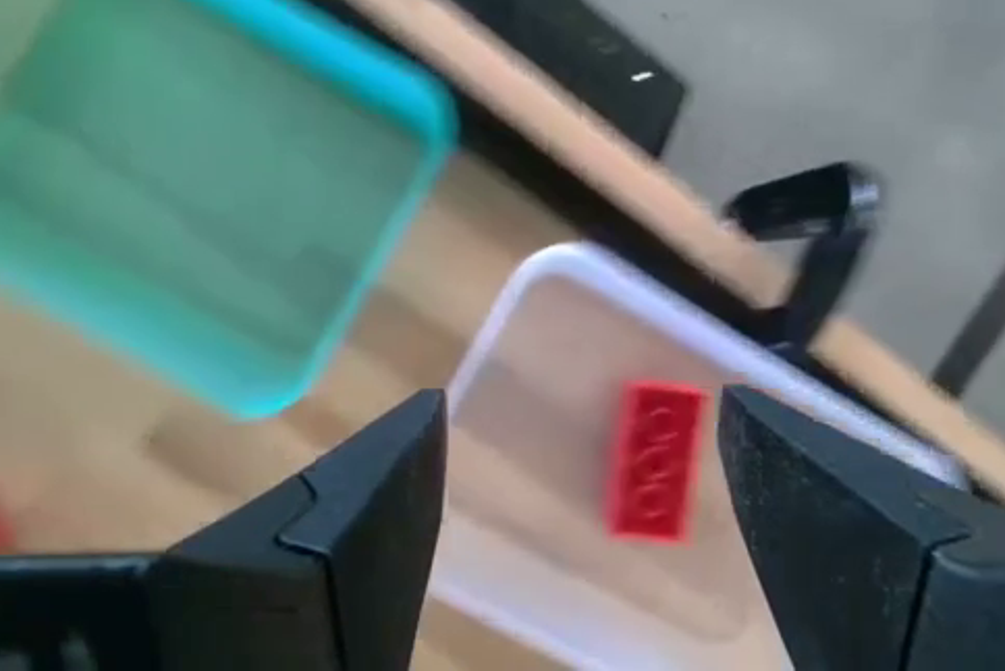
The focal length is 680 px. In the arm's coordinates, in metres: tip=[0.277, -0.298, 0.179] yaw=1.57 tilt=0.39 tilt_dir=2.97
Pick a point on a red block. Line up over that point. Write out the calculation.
Red block: pixel (650, 482)
Where the gripper would land: (523, 350)
Gap right in the image ≈ 0.056 m
Gap up in the image ≈ -0.058 m
Image right, in the arm's axes = (cos(yaw), sin(yaw)) = (cos(1.57), sin(1.57)) = (0.001, 1.000)
Image up, in the arm's axes = (-sin(yaw), cos(yaw)) = (-1.000, 0.001)
Move = gap right × image right + gap up × image up = 0.056 × (0.001, 1.000) + (-0.058) × (-1.000, 0.001) = (0.058, 0.056) m
Goal = tip + move = (0.277, -0.298) + (0.058, 0.056) = (0.335, -0.242) m
Length of the move = √(0.058² + 0.056²) = 0.081 m
Lined up before moving (within 0.02 m)? 0.081 ≥ 0.02, so no
